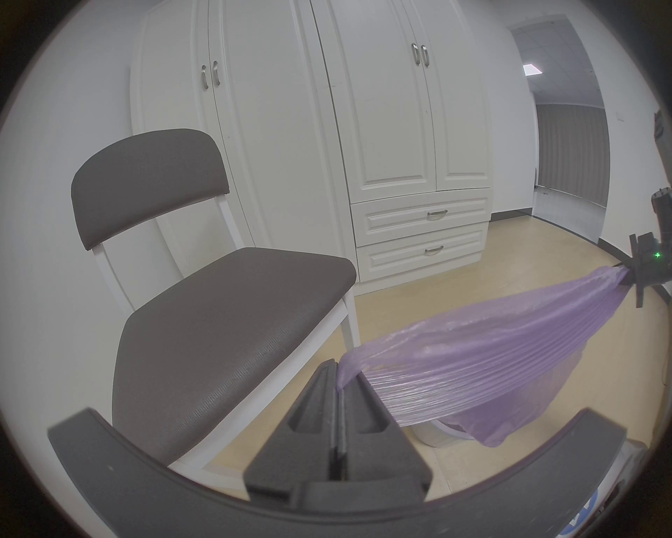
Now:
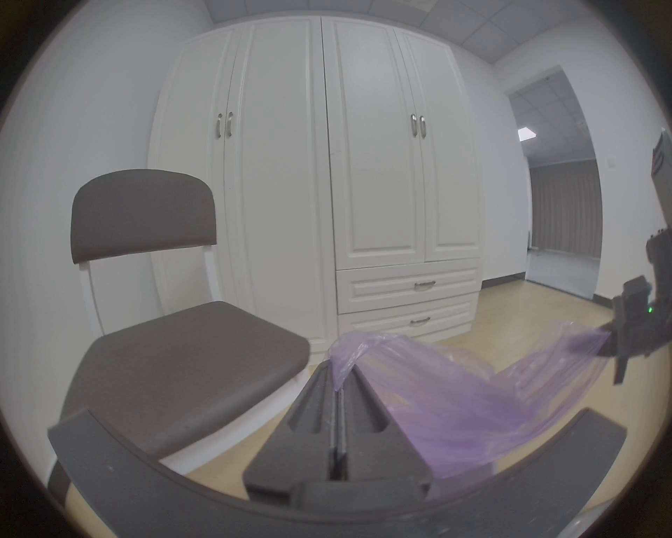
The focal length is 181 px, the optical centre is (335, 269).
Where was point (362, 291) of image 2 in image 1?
[377, 223]
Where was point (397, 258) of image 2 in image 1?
[409, 188]
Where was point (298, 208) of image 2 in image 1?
[304, 145]
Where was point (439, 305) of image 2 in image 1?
[450, 234]
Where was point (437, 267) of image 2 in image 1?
[448, 196]
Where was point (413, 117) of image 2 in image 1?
[414, 45]
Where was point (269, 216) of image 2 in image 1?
[276, 157]
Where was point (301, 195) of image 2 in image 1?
[305, 131]
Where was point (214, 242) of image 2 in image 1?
[227, 190]
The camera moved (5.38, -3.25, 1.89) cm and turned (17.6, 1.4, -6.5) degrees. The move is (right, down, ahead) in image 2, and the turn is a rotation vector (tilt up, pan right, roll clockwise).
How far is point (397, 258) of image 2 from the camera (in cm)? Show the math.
Same point in image 1: (409, 188)
Lens distortion: too large to triangulate
Estimated depth ≈ 72.2 cm
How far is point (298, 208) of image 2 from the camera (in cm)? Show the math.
Same point in image 1: (304, 145)
Lens distortion: too large to triangulate
Estimated depth ≈ 63.1 cm
